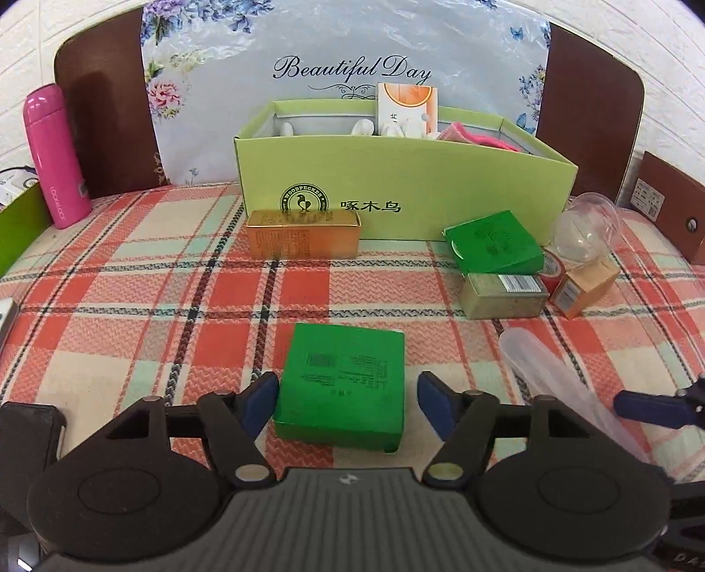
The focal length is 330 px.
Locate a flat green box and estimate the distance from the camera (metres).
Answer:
(342, 387), 0.138 metres

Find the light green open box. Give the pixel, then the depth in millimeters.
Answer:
[406, 194], 234 millimeters

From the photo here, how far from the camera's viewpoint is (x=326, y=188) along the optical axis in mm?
229

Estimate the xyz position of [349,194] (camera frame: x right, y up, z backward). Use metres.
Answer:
(0.001, 0.076, -0.234)

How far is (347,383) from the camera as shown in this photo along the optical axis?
5.47 inches

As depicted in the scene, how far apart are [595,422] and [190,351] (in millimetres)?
254

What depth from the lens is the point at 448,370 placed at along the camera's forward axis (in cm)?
17.8

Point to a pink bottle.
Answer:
(53, 154)

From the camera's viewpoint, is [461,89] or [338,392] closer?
[338,392]

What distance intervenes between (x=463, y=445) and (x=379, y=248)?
199mm

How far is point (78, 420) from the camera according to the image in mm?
135

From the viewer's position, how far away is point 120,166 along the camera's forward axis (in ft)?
1.103

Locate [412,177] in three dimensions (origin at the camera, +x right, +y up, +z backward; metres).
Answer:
(0.047, 0.087, -0.224)

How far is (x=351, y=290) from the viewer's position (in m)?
0.222

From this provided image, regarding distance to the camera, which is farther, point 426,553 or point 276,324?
point 276,324

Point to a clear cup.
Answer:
[582,229]

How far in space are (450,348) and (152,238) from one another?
0.878 ft

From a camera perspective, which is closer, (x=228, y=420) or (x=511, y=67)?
(x=228, y=420)

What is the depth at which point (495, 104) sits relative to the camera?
314 millimetres

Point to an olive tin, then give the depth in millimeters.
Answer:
[502,295], 193 millimeters

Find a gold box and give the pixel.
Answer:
[304, 233]

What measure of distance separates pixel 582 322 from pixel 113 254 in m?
0.404

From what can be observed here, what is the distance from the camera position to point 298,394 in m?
0.134
